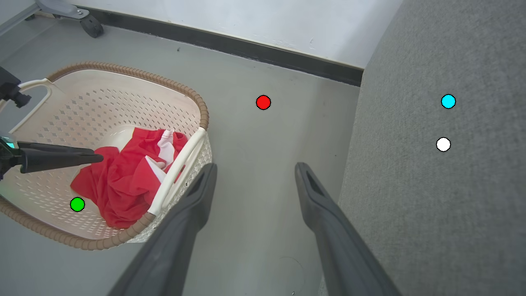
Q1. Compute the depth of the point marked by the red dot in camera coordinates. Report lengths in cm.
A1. 46.5 centimeters

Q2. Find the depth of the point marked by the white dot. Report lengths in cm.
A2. 10.4 centimeters

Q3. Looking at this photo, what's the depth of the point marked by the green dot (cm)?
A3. 33.1 centimeters

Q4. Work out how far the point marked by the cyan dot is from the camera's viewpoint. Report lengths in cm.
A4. 11.3 centimeters

